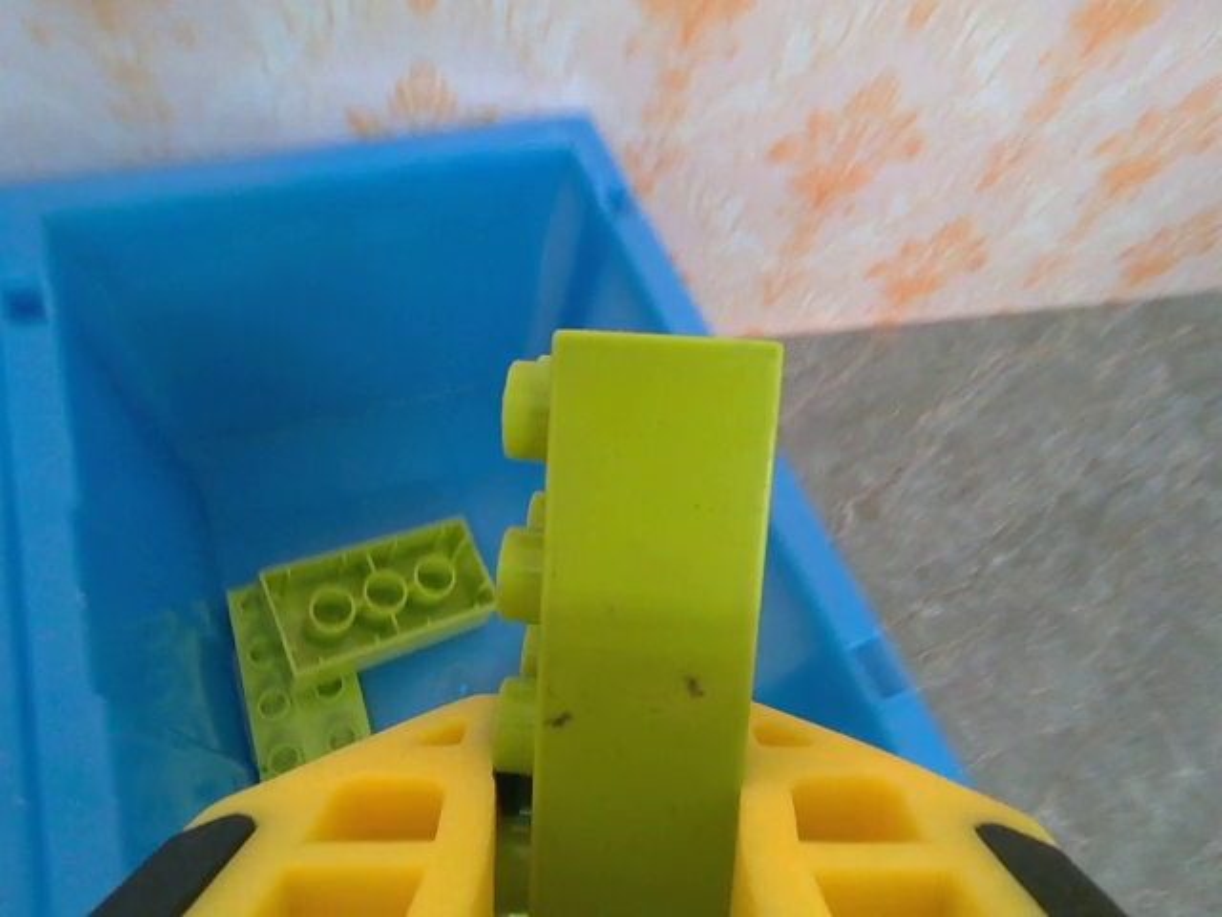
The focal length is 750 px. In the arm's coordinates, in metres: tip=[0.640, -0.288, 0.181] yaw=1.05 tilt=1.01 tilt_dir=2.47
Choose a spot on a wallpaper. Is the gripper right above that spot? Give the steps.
Wallpaper: pixel (917, 172)
Going straight down, the gripper lands at: (611, 738)
Offset right in the image ≈ 0.132 m
Offset up in the image ≈ 0.218 m
Image right, in the arm's axes = (cos(yaw), sin(yaw)) = (cos(1.05), sin(1.05)) = (0.498, 0.867)
Image up, in the arm's axes = (-sin(yaw), cos(yaw)) = (-0.867, 0.498)
Move = offset right × image right + offset up × image up = 0.132 × (0.498, 0.867) + 0.218 × (-0.867, 0.498) = (-0.123, 0.223) m
Goal = tip + move = (0.640, -0.288) + (-0.123, 0.223) = (0.517, -0.065) m
Distance to move = √((-0.123)² + 0.223²) = 0.255 m
Lined up (within 0.02 m)? 0.255 ≥ 0.02, so no
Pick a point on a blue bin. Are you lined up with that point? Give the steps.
Blue bin: pixel (115, 478)
Going straight down, the gripper lands at: (611, 738)
Offset right in the image ≈ -0.100 m
Offset up in the image ≈ 0.065 m
Image right, in the arm's axes = (cos(yaw), sin(yaw)) = (cos(1.05), sin(1.05)) = (0.498, 0.867)
Image up, in the arm's axes = (-sin(yaw), cos(yaw)) = (-0.867, 0.498)
Move = offset right × image right + offset up × image up = -0.100 × (0.498, 0.867) + 0.065 × (-0.867, 0.498) = (-0.106, -0.054) m
Goal = tip + move = (0.640, -0.288) + (-0.106, -0.054) = (0.534, -0.342) m
Distance to move = √((-0.106)² + (-0.054)²) = 0.119 m
Lined up (within 0.02 m)? 0.119 ≥ 0.02, so no
